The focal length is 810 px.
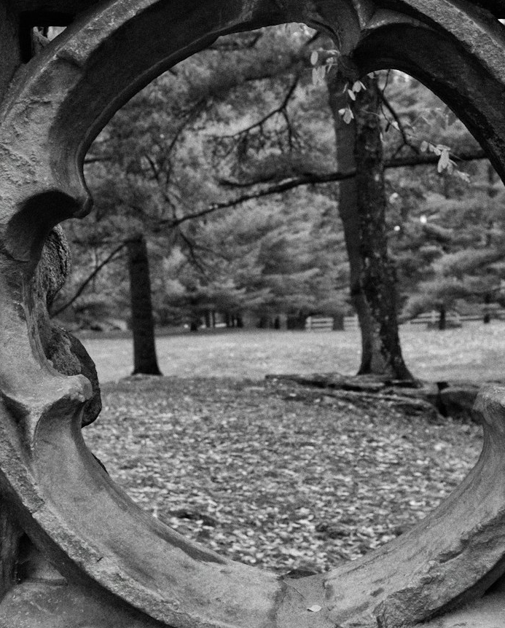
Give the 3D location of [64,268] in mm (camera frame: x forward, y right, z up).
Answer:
(2182, -497, 119)

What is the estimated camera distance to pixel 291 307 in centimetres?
2206

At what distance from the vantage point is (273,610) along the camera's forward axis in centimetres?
167

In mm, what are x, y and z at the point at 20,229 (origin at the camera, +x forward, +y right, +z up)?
(1667, -468, 170)

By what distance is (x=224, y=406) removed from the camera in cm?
780

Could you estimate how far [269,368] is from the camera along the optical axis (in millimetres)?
12522

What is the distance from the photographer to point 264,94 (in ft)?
32.4

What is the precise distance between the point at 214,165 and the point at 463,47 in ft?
28.2

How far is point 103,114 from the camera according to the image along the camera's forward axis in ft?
5.74

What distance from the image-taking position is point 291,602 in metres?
1.73

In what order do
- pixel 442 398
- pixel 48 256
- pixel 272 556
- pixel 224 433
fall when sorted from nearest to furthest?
pixel 48 256, pixel 272 556, pixel 224 433, pixel 442 398

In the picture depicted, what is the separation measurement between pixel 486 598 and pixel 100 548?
0.80 meters

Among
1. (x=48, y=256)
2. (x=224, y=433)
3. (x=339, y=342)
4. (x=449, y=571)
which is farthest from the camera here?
(x=339, y=342)

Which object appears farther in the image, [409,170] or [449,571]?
[409,170]

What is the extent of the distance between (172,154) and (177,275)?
9.03 metres

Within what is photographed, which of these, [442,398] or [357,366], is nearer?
[442,398]

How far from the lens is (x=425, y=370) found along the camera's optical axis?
11.3 m

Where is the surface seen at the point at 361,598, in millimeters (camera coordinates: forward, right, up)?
(1631, 225, -586)

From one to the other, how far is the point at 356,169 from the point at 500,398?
23.7 feet

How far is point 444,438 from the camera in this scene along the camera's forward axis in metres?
6.93

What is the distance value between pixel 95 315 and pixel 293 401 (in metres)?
12.7

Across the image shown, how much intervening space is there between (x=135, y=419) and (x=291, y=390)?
2.08 m

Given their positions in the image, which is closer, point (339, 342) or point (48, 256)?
point (48, 256)
